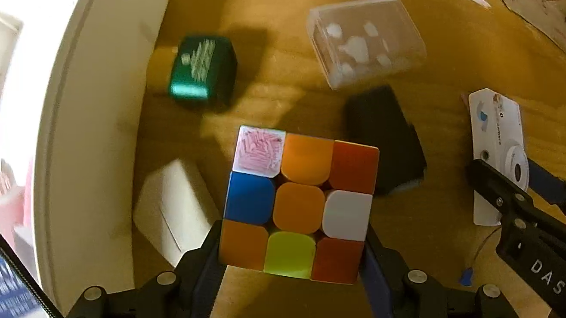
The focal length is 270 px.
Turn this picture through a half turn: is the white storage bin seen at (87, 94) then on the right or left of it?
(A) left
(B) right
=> (B) right
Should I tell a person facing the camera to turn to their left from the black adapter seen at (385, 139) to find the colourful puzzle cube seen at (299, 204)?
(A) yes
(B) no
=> (B) no
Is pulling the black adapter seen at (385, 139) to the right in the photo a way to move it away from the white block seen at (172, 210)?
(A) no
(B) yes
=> (B) yes
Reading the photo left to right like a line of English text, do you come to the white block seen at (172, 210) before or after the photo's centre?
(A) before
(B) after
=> (A) before
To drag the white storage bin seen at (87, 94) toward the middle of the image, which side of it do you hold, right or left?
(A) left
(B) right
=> (B) right
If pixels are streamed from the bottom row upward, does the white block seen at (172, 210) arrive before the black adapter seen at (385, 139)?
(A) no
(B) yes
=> (B) yes
